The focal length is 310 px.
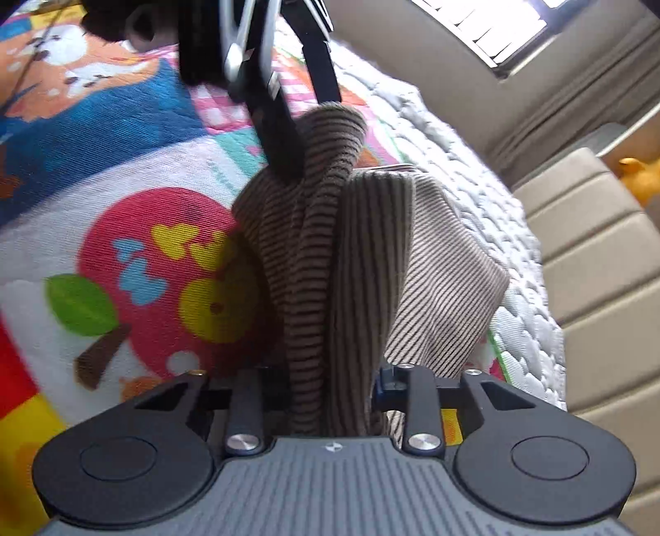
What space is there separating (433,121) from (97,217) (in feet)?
2.243

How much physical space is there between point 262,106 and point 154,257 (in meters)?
0.107

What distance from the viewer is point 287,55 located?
0.376 metres

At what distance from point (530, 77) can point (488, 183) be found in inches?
45.15

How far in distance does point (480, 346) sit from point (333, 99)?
0.901ft

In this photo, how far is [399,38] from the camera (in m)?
1.200

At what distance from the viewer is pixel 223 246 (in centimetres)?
18.4

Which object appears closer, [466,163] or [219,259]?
[219,259]

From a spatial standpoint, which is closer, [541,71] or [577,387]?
[577,387]

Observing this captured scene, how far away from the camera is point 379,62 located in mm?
1215

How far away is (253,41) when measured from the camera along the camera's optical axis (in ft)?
0.285

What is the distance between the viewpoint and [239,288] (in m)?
0.178

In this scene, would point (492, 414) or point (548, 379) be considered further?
point (548, 379)

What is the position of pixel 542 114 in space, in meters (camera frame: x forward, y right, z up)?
(1.180, 1.107, 0.877)

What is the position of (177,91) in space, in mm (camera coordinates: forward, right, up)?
(198, -131, 157)

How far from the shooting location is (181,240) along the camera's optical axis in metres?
0.169

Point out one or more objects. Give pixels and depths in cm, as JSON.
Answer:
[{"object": "play mat", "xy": [136, 256], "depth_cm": 14.9}, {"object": "striped garment", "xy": [351, 264], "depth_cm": 11.0}]

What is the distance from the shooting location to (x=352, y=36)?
1.235 metres
